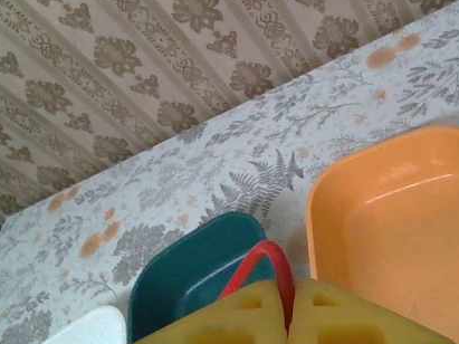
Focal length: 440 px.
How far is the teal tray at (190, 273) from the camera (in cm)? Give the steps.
Physical size ≈ 16.4 cm
Edge pixels: (127, 316), (262, 226)
Apparent size = √((262 − 127)² + (316 − 226)²) = 162 px
Depth = focal length × physical size / apparent size = 440 × 16.4 / 162 = 44.5 cm
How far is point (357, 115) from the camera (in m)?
0.532
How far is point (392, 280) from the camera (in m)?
0.385
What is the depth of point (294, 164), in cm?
53.6
